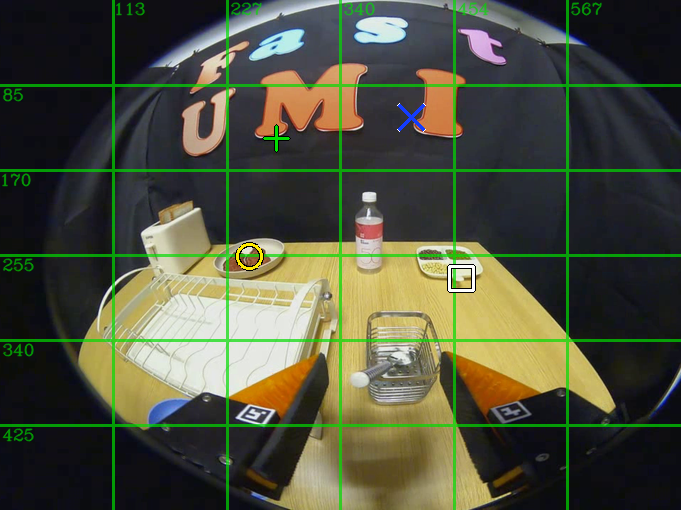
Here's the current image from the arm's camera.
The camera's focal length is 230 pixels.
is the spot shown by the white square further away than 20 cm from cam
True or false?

true

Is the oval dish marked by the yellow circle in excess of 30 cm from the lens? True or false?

true

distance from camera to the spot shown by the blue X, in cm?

55

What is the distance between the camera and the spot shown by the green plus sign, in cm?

63

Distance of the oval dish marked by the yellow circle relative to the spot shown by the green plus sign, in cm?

43

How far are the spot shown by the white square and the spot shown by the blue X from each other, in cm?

54

